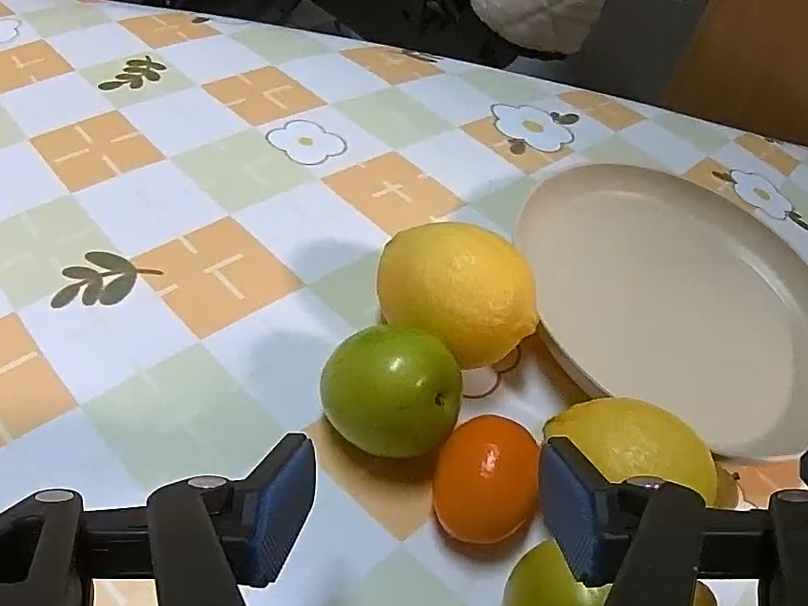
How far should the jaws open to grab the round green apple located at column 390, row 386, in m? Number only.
0.047
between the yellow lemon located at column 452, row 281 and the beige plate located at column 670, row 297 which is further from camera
beige plate
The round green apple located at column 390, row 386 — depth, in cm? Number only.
22.2
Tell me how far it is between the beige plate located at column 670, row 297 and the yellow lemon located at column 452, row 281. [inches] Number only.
5.9
